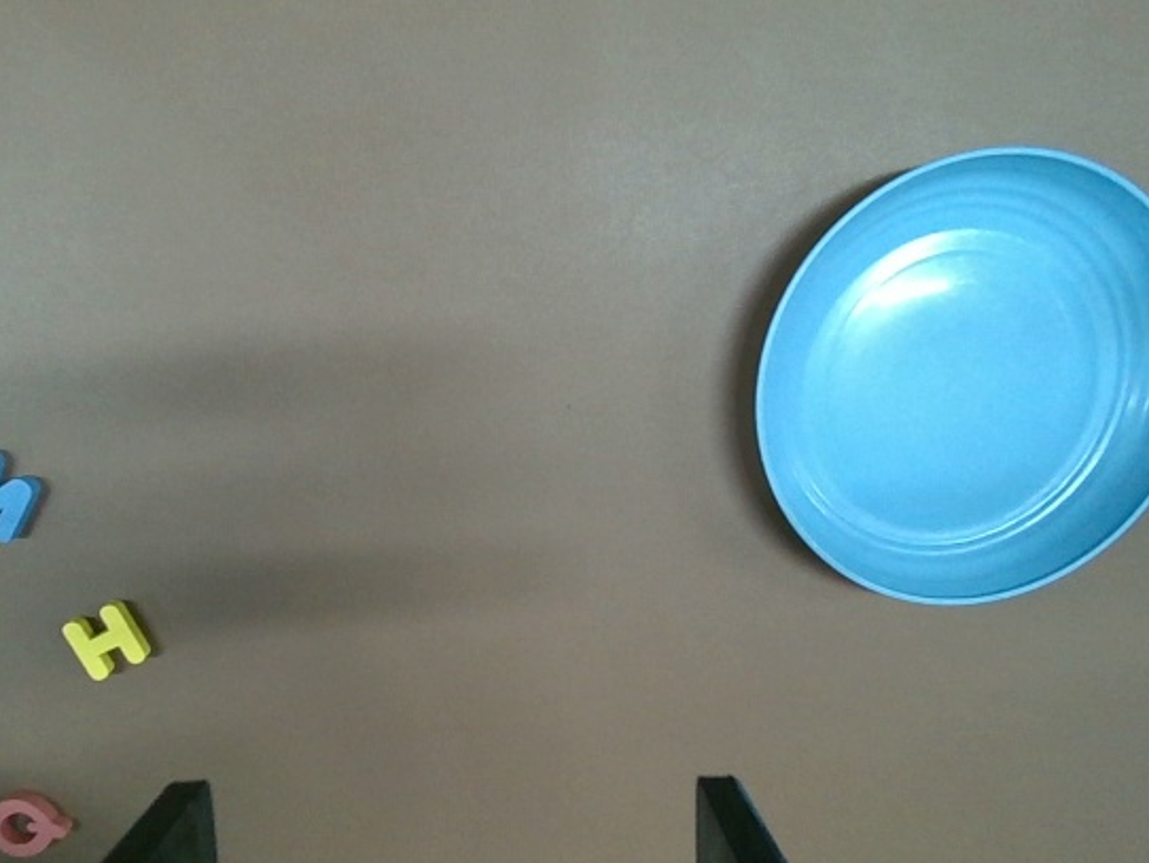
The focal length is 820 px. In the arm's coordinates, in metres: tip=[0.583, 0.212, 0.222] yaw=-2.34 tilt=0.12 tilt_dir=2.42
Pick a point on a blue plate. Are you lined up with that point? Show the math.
Blue plate: pixel (974, 384)
Going straight down, the gripper lands at: (479, 507)
Gap right in the image ≈ 0.226 m
Gap up in the image ≈ 0.055 m
Image right, in the arm's axes = (cos(yaw), sin(yaw)) = (cos(-2.34), sin(-2.34)) = (-0.696, -0.718)
Image up, in the arm's axes = (-sin(yaw), cos(yaw)) = (0.718, -0.696)
Move = gap right × image right + gap up × image up = 0.226 × (-0.696, -0.718) + 0.055 × (0.718, -0.696) = (-0.118, -0.201) m
Target = tip + move = (0.583, 0.212) + (-0.118, -0.201) = (0.465, 0.011) m
Distance to move = √((-0.118)² + (-0.201)²) = 0.233 m
Lined up (within 0.02 m)? 0.233 ≥ 0.02, so no
